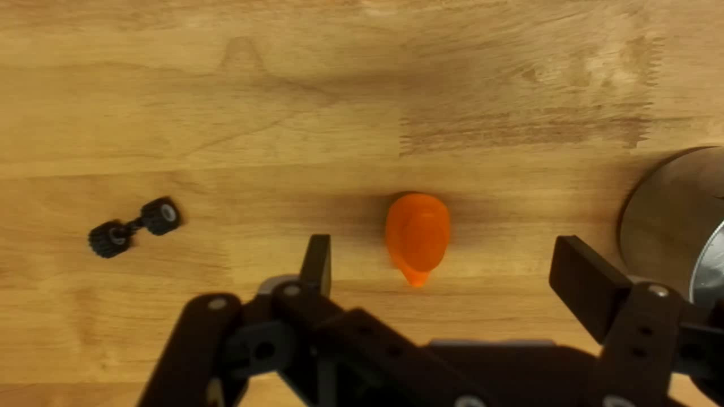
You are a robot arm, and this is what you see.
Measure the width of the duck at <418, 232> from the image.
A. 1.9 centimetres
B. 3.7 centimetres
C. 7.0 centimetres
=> B
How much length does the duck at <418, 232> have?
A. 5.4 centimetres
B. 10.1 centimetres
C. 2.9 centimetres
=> A
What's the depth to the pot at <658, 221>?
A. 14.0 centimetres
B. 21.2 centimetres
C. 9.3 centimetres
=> B
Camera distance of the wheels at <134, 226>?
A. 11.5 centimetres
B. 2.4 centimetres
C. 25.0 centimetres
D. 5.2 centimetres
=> C
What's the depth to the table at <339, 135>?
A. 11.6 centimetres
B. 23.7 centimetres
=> B
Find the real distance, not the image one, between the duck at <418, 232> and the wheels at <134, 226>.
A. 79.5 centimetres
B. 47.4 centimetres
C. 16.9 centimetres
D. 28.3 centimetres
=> C
